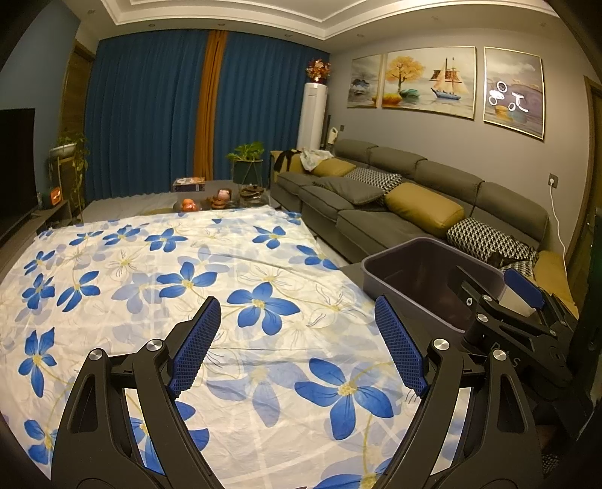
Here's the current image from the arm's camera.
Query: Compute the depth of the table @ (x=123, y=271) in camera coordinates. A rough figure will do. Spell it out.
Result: twelve inches
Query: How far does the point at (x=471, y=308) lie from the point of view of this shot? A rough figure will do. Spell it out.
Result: four inches
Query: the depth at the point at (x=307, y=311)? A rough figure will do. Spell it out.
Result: twelve inches
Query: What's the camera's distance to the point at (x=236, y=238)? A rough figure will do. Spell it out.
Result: nineteen inches
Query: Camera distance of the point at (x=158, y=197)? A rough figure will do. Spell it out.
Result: one hundred one inches
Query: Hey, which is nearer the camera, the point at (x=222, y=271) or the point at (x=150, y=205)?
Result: the point at (x=222, y=271)
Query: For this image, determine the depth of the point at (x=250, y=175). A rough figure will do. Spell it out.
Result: fifty-two inches
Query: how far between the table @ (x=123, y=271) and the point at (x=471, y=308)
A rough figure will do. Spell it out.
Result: eighteen inches
